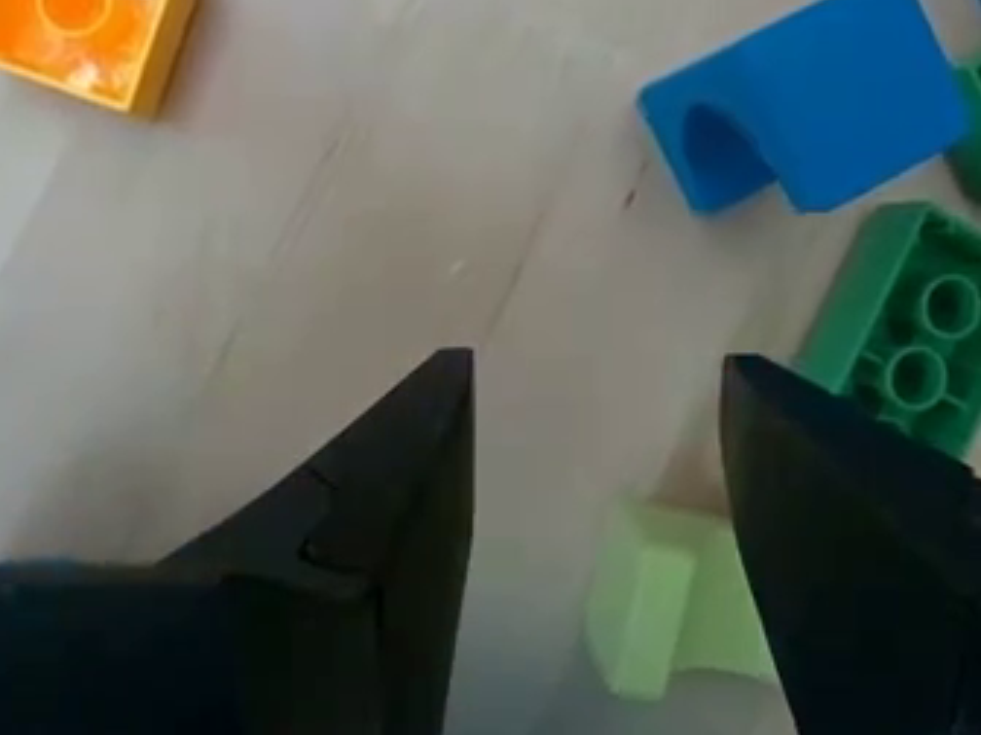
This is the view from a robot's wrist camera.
Question: Keeping the darker green studded block @ (921, 307) where it is, which way must the pale green block @ (678, 593) be moved to reach it, right or left?
Answer: Right.

Question: Is the darker green studded block @ (921, 307) located up or down from the pale green block @ (678, 593), as seen in the picture?
Answer: Up.

Question: Is 10 centimetres of forward travel enough to carry the fingertips beyond the point where they line up with the pale green block @ (678, 593)?
Answer: Yes.

